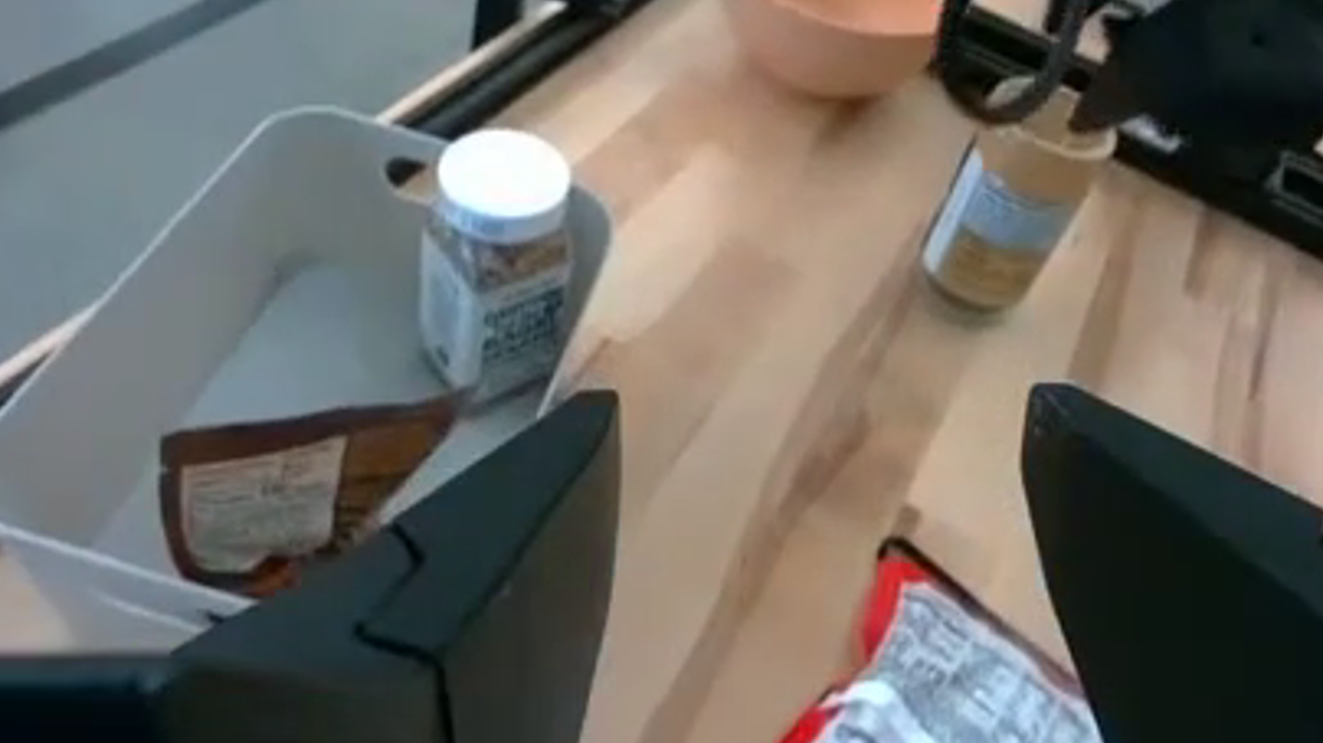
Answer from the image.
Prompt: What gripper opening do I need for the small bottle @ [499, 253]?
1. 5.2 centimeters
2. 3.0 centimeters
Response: 1

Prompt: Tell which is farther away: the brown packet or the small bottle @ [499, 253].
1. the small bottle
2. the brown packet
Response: 1

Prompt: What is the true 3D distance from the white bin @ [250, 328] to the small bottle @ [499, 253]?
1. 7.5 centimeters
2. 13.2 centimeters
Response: 2

